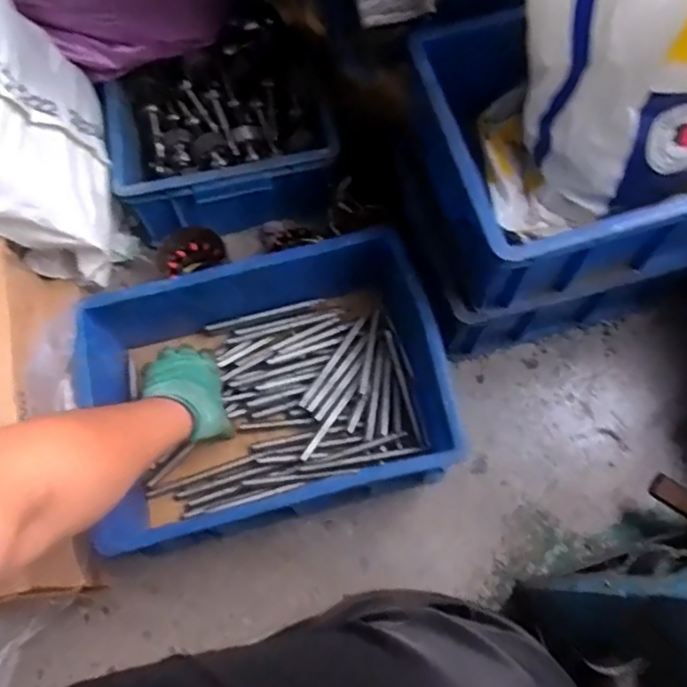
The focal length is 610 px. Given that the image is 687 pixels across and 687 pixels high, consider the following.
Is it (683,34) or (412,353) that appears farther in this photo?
(412,353)

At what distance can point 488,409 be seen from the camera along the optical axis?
2.625 ft

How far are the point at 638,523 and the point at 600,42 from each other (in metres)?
0.54

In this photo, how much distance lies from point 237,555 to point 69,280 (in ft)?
1.32

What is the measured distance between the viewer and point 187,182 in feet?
2.56

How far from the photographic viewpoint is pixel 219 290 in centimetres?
74.7

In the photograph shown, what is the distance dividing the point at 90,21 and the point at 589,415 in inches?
30.79

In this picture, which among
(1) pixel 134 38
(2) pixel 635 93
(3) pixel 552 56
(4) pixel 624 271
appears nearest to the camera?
(2) pixel 635 93

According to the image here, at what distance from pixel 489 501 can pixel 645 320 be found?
32.4 centimetres

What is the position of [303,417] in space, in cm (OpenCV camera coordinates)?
(-5.2, 9.5, 78.5)

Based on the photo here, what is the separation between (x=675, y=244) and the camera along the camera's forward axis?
67.6cm

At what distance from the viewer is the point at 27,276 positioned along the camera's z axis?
2.330 feet

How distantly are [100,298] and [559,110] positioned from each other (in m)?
0.55

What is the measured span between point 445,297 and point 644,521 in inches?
14.15

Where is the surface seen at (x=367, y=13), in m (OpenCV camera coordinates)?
(0.022, -0.304, 0.565)

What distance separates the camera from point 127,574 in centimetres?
73.3

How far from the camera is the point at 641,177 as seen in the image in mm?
638

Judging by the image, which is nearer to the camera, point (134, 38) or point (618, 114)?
point (618, 114)

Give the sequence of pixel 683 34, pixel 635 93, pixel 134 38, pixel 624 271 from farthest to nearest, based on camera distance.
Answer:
pixel 134 38 > pixel 624 271 > pixel 635 93 > pixel 683 34

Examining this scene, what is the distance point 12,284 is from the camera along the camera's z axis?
662 mm

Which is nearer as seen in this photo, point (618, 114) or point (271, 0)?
point (618, 114)

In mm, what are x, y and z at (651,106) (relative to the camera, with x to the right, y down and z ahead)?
(281, -217, 558)

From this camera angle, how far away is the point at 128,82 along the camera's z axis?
0.90 metres
